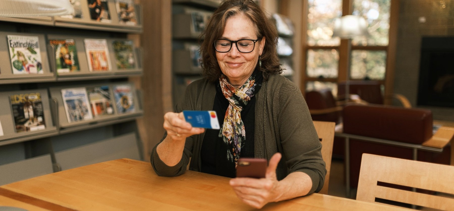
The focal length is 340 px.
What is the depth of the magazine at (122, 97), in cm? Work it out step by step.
Edge pixels: (123, 84), (123, 113)
Physical span ≈ 27.6 cm
Span in pixels = 113 - 84 = 29 px
Distance from the camera = focal length × physical span / span in pixels = 340 × 27.6 / 29 = 323.6 cm
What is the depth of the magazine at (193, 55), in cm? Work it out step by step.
Edge pixels: (188, 42), (199, 68)
Physical span ≈ 32.4 cm
Span in pixels = √((199 - 188)² + (68 - 42)²) = 28 px
Distance from the camera = focal length × physical span / span in pixels = 340 × 32.4 / 28 = 393.4 cm
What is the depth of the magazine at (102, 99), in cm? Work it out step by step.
Edge pixels: (97, 86), (103, 115)
Physical span ≈ 25.2 cm
Span in pixels = √((103 - 97)² + (115 - 86)²) = 30 px
Distance from the camera = focal length × physical span / span in pixels = 340 × 25.2 / 30 = 285.6 cm
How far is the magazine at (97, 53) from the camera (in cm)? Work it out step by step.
Edge pixels: (95, 38), (100, 71)
Physical span ≈ 28.0 cm
Span in pixels = √((100 - 95)² + (71 - 38)²) = 33 px
Distance from the camera = focal length × physical span / span in pixels = 340 × 28.0 / 33 = 288.5 cm
